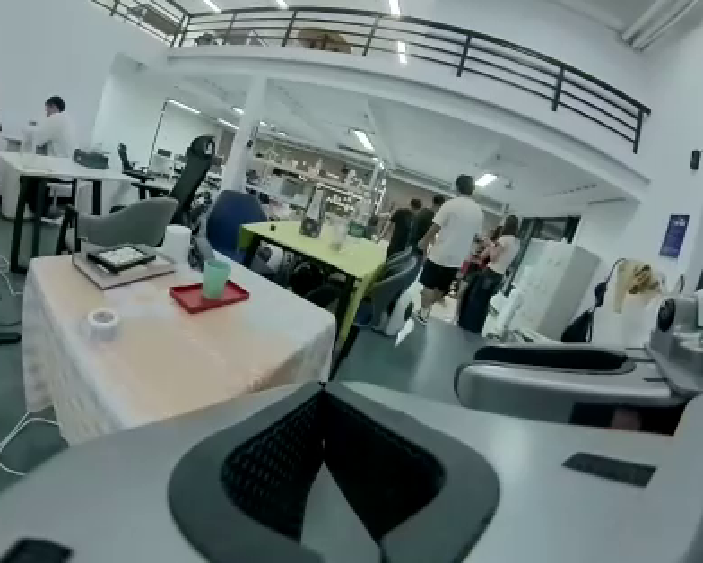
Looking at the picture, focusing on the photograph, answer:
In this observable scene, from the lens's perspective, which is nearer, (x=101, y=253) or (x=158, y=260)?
(x=101, y=253)

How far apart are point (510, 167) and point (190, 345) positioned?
536.0cm

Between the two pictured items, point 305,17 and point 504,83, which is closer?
point 504,83

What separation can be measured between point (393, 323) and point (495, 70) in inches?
131.10

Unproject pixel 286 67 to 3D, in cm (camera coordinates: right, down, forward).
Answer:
(-85.4, -298.8, 301.1)

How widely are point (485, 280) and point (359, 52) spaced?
11.469 ft

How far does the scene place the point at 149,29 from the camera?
2707mm

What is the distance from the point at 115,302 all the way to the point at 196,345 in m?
0.217

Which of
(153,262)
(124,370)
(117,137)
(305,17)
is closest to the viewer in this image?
(124,370)

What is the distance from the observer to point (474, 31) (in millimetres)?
2512

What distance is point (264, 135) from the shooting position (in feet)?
12.226

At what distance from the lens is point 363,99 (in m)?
3.324

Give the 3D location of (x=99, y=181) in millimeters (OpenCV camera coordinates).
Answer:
(-1403, -532, 1069)

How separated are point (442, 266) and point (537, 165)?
278.6 cm

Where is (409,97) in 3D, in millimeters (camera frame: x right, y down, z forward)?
(755, -2191, 2819)

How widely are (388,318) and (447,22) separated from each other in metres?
3.830

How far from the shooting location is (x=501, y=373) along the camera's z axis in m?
0.114

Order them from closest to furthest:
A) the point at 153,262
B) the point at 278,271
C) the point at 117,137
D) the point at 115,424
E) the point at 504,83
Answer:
1. the point at 115,424
2. the point at 153,262
3. the point at 278,271
4. the point at 504,83
5. the point at 117,137

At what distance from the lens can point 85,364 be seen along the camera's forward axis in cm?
29.7

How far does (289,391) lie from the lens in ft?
0.328

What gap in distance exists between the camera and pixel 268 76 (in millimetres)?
3099

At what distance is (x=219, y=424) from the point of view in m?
0.069
